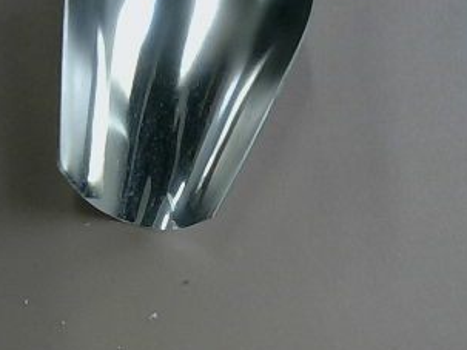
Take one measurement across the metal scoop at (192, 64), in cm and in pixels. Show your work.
Physical size ≈ 9.0 cm
Endpoints: (64, 61), (287, 67)
Apparent size = √((287 − 64)² + (67 − 61)²) = 223 px
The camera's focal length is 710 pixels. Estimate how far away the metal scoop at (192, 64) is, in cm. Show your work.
Distance from the camera = focal length × physical size / apparent size = 710 × 9.0 / 223 = 28.7 cm
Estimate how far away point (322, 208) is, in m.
0.322
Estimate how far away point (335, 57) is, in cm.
32.1
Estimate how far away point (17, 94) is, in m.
0.314
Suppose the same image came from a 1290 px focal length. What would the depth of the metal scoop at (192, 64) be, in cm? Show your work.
Distance from the camera = focal length × physical size / apparent size = 1290 × 9.0 / 223 = 52.1 cm
